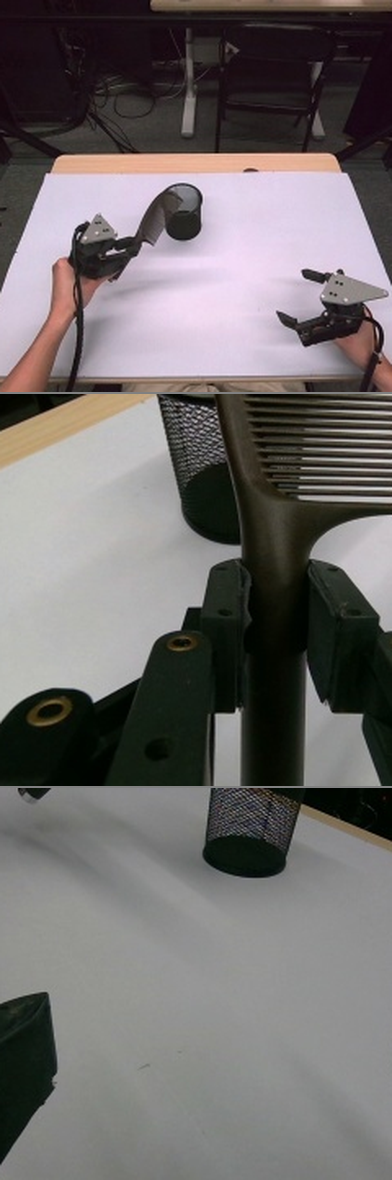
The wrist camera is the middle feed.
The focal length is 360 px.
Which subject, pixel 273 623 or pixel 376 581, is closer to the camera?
pixel 273 623

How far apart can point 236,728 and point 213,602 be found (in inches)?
4.18

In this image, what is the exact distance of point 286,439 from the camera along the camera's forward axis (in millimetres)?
103

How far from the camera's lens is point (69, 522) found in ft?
0.877

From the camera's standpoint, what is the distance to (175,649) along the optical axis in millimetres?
73

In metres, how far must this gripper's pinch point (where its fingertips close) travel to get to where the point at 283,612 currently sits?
0.014

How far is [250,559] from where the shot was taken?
10.1 cm

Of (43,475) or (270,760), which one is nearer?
(270,760)

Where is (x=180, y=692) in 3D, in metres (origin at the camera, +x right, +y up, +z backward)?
(-0.002, -0.017, -0.061)

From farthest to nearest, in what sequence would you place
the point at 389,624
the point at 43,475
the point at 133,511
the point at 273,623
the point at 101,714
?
1. the point at 43,475
2. the point at 133,511
3. the point at 389,624
4. the point at 273,623
5. the point at 101,714

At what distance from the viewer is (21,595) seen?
234mm

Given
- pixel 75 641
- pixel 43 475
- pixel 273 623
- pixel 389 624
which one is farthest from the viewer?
pixel 43 475

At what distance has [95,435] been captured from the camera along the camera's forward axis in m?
0.328

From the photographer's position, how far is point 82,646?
207 mm

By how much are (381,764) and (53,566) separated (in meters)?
0.226

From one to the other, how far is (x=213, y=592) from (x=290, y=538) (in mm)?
28

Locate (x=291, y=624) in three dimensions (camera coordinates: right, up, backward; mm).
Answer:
(27, -10, -97)

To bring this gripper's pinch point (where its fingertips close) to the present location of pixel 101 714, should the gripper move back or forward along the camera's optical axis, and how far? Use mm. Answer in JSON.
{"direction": "back", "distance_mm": 40}

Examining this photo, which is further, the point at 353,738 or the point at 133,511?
the point at 133,511

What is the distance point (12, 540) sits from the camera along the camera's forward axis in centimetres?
26.5

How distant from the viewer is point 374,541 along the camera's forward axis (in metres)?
0.217

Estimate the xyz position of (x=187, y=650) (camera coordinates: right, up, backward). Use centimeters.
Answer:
(-0.2, -1.2, -7.2)

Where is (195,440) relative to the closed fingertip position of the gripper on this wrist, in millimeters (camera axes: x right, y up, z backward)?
(-27, 83, -69)

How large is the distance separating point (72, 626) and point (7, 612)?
44 mm

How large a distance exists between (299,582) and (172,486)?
0.654ft

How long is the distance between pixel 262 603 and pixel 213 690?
1.47 inches

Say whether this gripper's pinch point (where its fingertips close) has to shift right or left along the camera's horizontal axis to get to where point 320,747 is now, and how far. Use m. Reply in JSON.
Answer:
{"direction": "right", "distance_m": 0.030}
